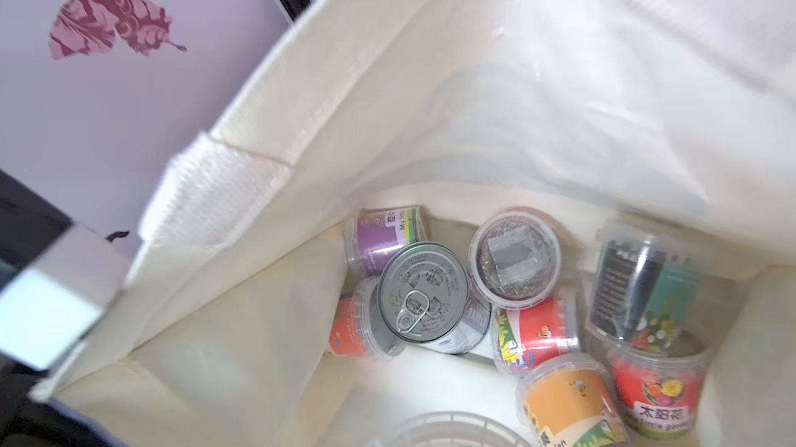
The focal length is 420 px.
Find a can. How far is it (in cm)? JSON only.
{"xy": [434, 307], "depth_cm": 31.8}
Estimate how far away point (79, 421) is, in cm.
16.2
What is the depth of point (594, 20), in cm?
11.7
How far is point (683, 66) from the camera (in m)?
0.107
